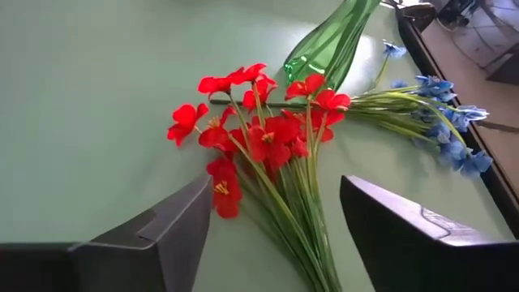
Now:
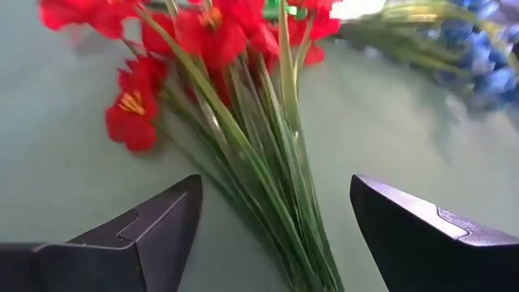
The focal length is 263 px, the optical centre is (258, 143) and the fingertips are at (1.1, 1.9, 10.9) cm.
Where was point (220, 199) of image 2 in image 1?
[273, 246]
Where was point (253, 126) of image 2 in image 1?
[292, 201]
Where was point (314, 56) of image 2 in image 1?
[327, 135]
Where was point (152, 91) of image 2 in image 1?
[233, 179]
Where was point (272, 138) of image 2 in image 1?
[303, 207]
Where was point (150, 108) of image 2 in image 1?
[232, 191]
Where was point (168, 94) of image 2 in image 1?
[239, 177]
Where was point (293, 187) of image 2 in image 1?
[316, 236]
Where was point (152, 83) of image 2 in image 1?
[231, 173]
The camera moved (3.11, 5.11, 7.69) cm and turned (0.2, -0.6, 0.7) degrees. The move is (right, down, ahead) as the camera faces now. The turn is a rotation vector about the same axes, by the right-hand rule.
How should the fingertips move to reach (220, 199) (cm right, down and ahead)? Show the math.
Same point in image 1: (273, 246)
Lens distortion: small
With the camera's turn undone = (273, 246) rotated by (-0.2, 0.6, -0.7) degrees = (277, 247)
Shift in x = 277 − 220 = 57 px
Pixels from centre = 277 − 258 = 19 px
Depth = (focal length × move right − pixels from centre × move ahead) / shift = (263 × 3.11 − 19 × 7.69) / 57 = (817.93 − 146.11) / 57 = 671.82 / 57 = 11.8 cm
Right of the camera = (x − centre x) × depth / focal length = (220 − 258) × 11.8 / 263 = -1.7 cm
Down from the camera = (y − centre y) × depth / focal length = (199 − 143) × 11.8 / 263 = 2.5 cm
Offset = (right, down, depth) − fingertips = (-1.7, 2.5, 11.8) − (1.1, 1.9, 10.9) = (-2.8, 0.6, 0.9) cm
Is that point where the fingertips would close? maybe
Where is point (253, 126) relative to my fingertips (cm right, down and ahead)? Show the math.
Same point in image 1: (292, 201)
Lens distortion: small
With the camera's turn undone = (292, 201) rotated by (-0.2, 0.6, -0.7) degrees = (296, 202)
Shift in y = 202 − 126 = 76 px
Pixels from centre = 202 − 143 = 59 px
Depth = (focal length × move down − pixels from centre × move ahead) / shift = (263 × 5.11 − 59 × 7.69) / 76 = (1343.93 − 453.71) / 76 = 890.22 / 76 = 11.7 cm
Right of the camera = (x − centre x) × depth / focal length = (253 − 258) × 11.7 / 263 = -0.2 cm
Down from the camera = (y − centre y) × depth / focal length = (126 − 143) × 11.7 / 263 = -0.8 cm
Offset = (right, down, depth) − fingertips = (-0.2, -0.8, 11.7) − (1.1, 1.9, 10.9) = (-1.3, -2.7, 0.8) cm
Is that point where the fingertips would close? no
